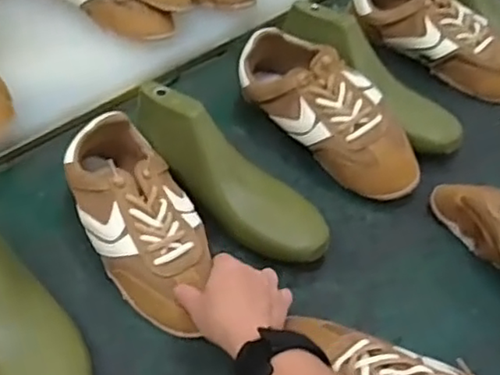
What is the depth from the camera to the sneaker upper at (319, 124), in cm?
68.6
